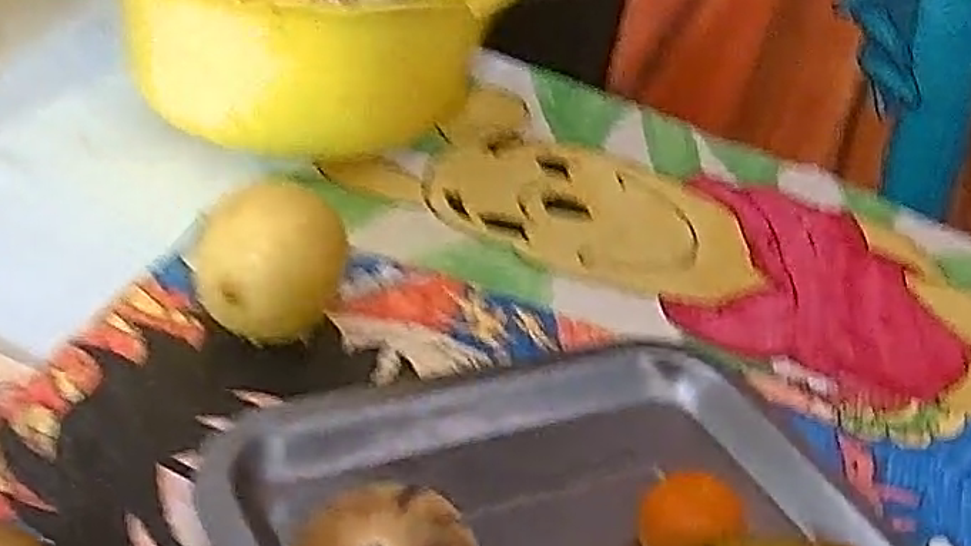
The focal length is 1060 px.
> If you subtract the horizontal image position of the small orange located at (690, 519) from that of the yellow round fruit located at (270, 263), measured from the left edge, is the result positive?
no
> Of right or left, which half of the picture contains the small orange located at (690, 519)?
right
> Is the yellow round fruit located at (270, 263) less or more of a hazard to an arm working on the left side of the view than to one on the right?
more
